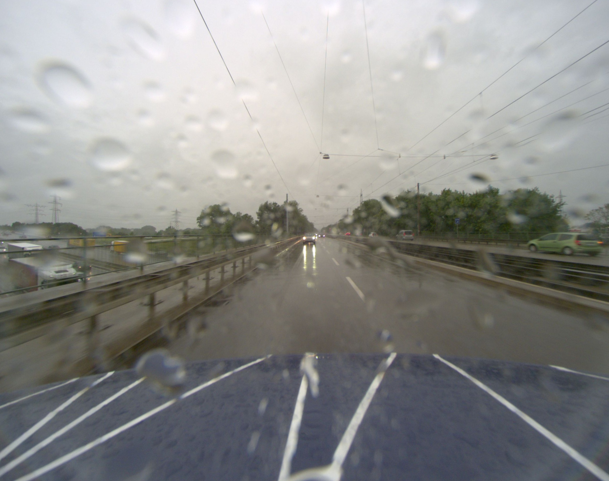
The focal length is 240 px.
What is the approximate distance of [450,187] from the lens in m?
48.2

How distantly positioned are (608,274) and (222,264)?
43.3 feet

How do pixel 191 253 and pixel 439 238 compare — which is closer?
pixel 191 253

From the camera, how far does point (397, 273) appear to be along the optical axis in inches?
351

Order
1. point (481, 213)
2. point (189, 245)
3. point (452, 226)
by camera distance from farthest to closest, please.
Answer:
point (452, 226)
point (481, 213)
point (189, 245)

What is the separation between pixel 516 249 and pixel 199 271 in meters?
26.2

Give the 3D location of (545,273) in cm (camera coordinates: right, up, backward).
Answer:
(815, -111, -792)

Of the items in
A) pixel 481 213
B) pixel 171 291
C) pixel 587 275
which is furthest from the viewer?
pixel 481 213

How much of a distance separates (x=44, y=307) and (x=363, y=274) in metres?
8.53

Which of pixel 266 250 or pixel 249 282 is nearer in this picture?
pixel 249 282

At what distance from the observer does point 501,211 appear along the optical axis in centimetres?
3449

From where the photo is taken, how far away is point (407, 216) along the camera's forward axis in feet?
192

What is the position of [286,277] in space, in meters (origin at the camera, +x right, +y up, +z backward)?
(-0.63, -1.33, -8.85)

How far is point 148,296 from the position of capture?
4.59 m

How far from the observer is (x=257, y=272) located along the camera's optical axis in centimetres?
1021

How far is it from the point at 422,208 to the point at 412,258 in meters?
45.7

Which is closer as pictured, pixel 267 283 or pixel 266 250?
pixel 267 283

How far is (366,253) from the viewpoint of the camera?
1683 cm

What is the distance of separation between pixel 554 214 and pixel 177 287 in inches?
2696

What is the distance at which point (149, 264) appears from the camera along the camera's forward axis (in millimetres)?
10022

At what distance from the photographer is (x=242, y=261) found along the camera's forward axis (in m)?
10.4

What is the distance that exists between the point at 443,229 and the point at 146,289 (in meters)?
51.0

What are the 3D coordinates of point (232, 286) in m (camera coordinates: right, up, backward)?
(-2.20, -1.39, -7.51)
